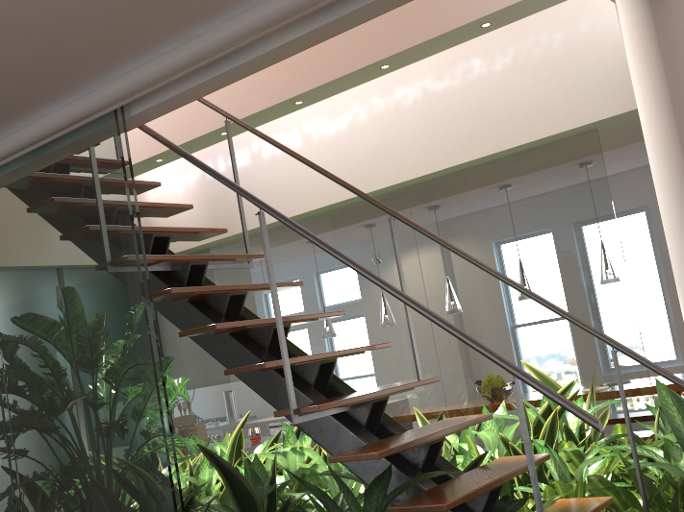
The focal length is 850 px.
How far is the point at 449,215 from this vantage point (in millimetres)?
4967

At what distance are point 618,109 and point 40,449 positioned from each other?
121 inches

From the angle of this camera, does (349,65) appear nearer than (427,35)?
No

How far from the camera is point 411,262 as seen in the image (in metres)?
5.13

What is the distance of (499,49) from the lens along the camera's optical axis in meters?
4.61

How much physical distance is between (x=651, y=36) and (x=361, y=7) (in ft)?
4.90

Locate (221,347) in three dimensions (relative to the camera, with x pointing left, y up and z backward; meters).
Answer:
(0.47, -0.36, -3.33)

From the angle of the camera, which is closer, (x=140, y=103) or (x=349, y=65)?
(x=140, y=103)

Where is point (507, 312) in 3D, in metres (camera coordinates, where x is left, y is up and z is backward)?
(-0.92, -0.32, -4.75)

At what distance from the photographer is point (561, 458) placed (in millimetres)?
3431

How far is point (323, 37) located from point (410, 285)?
274 centimetres

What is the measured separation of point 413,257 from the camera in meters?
5.12

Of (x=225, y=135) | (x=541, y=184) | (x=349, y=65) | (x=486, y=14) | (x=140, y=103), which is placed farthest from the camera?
(x=225, y=135)

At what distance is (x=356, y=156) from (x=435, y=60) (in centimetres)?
74

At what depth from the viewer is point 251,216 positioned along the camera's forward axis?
5.69 meters

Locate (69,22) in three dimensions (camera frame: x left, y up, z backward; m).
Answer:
(0.74, 0.64, -2.34)

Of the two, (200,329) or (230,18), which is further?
(200,329)

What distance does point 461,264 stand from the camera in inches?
194

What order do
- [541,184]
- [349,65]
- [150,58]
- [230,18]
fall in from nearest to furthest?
[230,18] → [150,58] → [349,65] → [541,184]

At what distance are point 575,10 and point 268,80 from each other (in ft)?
5.33

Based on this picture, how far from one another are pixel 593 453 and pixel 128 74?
7.52ft

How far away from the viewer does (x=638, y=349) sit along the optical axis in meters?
4.33

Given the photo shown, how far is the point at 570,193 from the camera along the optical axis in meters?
4.53
